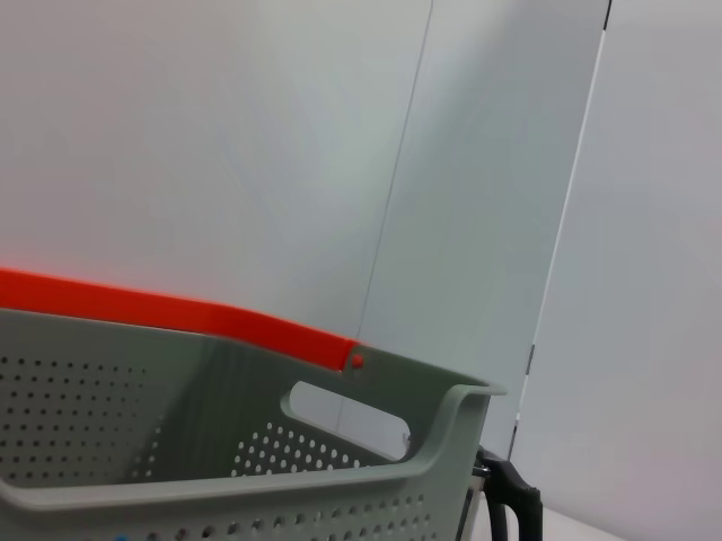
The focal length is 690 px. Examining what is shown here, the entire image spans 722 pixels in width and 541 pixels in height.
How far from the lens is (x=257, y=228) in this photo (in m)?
0.55

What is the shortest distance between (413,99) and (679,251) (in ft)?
1.41

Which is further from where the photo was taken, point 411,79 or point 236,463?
point 411,79

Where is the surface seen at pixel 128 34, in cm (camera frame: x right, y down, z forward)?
(-14.4, -15.4, 44.3)

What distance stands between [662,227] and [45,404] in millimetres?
756

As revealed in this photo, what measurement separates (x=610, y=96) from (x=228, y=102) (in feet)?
2.09

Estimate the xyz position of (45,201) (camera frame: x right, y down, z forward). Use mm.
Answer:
(-188, -45, 423)

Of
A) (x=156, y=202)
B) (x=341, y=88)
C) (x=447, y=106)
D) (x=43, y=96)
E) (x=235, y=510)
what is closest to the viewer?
(x=235, y=510)

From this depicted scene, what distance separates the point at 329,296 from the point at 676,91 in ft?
1.90

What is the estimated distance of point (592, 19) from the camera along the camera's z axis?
92.1cm

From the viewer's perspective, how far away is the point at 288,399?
49.0cm

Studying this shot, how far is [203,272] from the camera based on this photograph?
0.52 metres

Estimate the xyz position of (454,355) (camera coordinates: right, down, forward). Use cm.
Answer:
(11.8, 9.5, 80.9)

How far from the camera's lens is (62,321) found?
1.420 ft

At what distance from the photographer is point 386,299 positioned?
27.25 inches

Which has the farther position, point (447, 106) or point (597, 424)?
point (597, 424)

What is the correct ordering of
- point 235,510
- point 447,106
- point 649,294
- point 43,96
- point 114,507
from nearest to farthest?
point 114,507 → point 235,510 → point 43,96 → point 447,106 → point 649,294

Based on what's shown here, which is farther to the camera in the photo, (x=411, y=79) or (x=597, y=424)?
(x=597, y=424)

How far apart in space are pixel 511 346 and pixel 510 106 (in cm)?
31.4

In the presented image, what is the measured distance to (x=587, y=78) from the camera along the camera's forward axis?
0.94 meters

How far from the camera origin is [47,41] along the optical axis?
40.7cm

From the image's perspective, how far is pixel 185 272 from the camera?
1.661ft

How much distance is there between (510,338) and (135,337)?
569 mm
